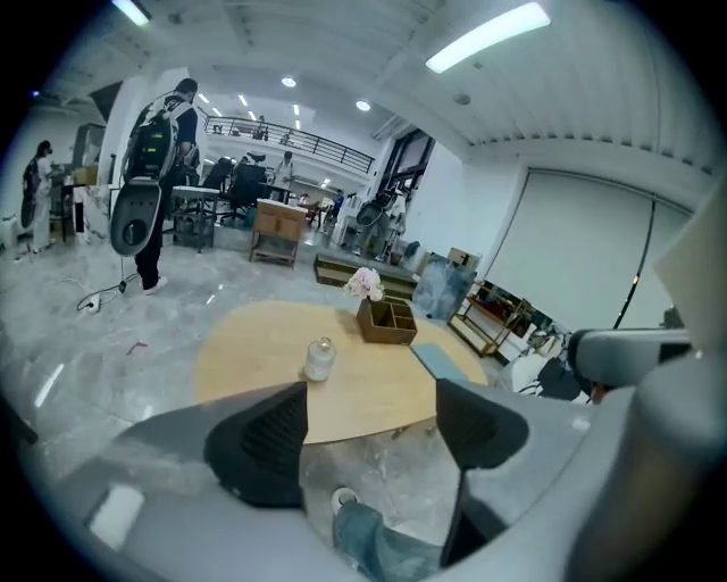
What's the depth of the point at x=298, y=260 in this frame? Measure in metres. 2.295m
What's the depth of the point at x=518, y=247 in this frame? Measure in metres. 1.703m
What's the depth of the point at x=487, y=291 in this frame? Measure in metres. 1.969m
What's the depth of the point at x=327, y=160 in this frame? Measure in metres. 4.143m
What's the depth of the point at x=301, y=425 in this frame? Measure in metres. 0.073m
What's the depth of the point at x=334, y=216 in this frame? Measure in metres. 4.319m
